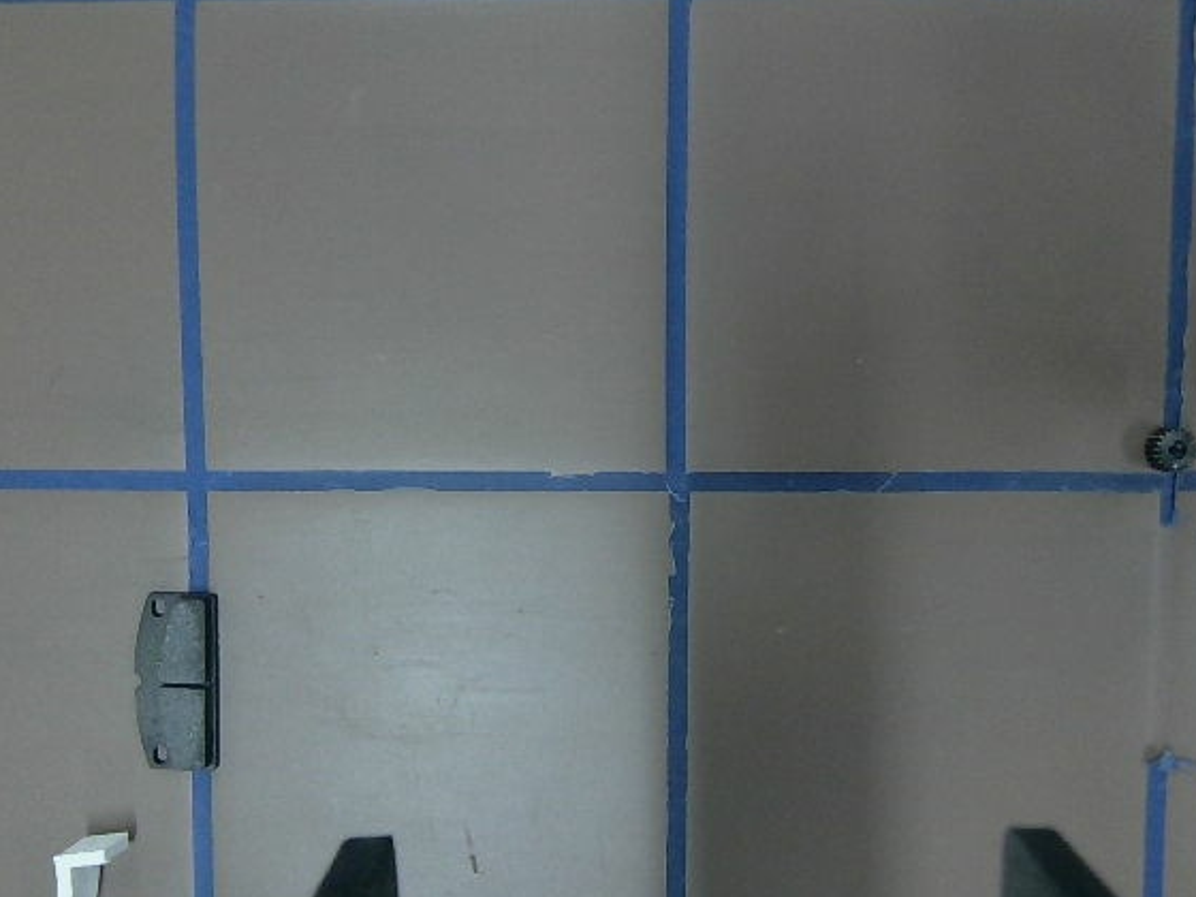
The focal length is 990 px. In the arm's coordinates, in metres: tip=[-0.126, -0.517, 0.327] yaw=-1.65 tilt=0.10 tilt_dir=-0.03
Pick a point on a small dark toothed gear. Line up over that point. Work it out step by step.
Small dark toothed gear: at (1173, 449)
Spot straight below the gripper: (651, 603)
Offset right in the image ≈ 0.254 m
Offset up in the image ≈ 0.070 m
Image right, in the arm's axes = (cos(yaw), sin(yaw)) = (cos(-1.65), sin(-1.65)) = (-0.079, -0.997)
Image up, in the arm's axes = (-sin(yaw), cos(yaw)) = (0.997, -0.079)
Move = offset right · image right + offset up · image up = 0.254 · (-0.079, -0.997) + 0.070 · (0.997, -0.079) = (0.050, -0.259) m
New position = tip + move = (-0.126, -0.517) + (0.050, -0.259) = (-0.076, -0.776) m
Distance to move = √(0.050² + (-0.259)²) = 0.264 m
Already lined up (within 0.02 m)? 0.264 ≥ 0.02, so no
